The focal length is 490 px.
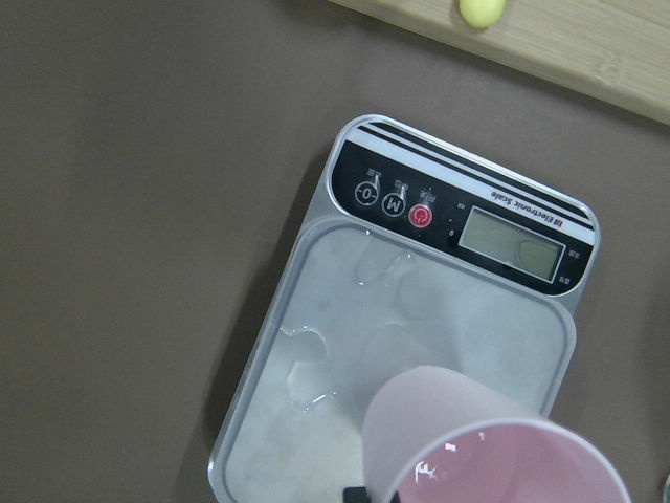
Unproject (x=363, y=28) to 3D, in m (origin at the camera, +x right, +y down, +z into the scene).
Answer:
(0.015, -0.118, 0.255)

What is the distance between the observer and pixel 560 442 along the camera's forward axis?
0.588 feet

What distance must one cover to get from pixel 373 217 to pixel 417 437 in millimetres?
110

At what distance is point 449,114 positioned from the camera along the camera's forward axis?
0.860 ft

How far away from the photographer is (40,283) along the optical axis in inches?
9.58

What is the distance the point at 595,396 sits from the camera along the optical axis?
0.914 ft

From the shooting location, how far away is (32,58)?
239 mm

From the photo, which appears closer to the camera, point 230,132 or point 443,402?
point 443,402

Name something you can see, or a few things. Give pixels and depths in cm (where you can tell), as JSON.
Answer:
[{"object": "scale", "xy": [462, 225], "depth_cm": 24.3}, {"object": "cup", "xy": [492, 450]}]

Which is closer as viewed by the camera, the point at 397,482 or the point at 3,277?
the point at 397,482

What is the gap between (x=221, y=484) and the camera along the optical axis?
0.22 metres

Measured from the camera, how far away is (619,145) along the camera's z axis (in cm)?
27.4

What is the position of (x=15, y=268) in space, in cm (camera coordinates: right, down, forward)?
(-16.0, 0.7, 24.2)

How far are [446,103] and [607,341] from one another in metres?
0.16

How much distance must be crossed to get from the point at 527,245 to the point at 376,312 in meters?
0.09

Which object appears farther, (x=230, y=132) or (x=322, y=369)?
(x=230, y=132)

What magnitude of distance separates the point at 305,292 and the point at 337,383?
0.04 metres

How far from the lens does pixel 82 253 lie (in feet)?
0.80
